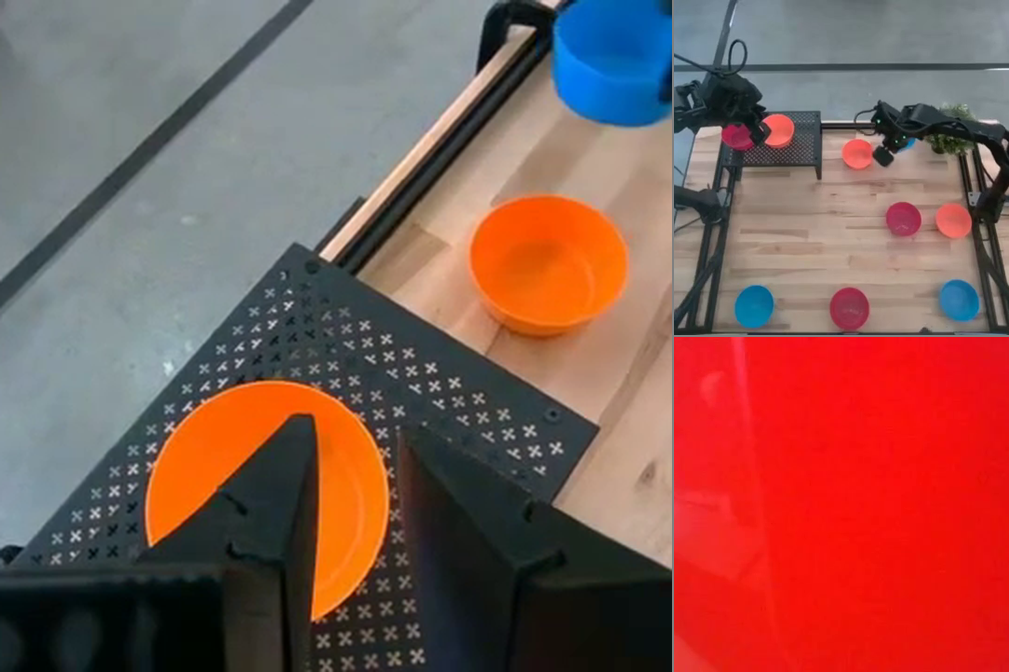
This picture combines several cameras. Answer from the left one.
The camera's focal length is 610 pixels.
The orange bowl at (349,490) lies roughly 19 centimeters from the fingertips.
